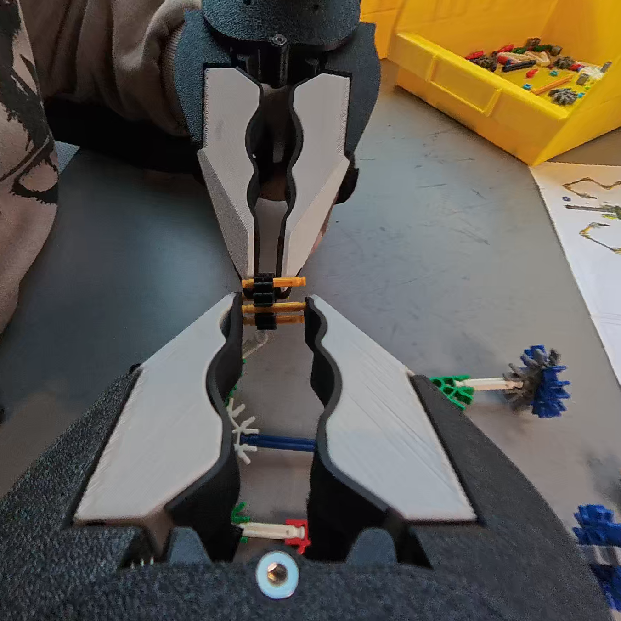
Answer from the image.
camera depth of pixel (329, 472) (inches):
2.7
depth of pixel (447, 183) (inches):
13.6
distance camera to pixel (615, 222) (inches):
13.2
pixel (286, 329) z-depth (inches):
9.0
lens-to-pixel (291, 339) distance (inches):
8.8
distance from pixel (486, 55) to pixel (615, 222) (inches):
11.9
